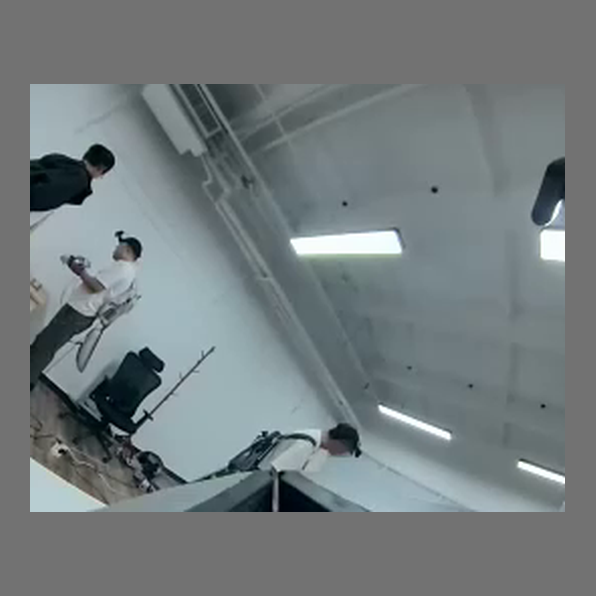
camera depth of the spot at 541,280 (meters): 2.35
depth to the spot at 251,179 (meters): 2.87
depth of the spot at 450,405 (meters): 4.50
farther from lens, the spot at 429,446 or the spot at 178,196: spot at 429,446
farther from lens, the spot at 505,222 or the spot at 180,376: spot at 180,376
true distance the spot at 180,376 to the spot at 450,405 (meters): 4.13
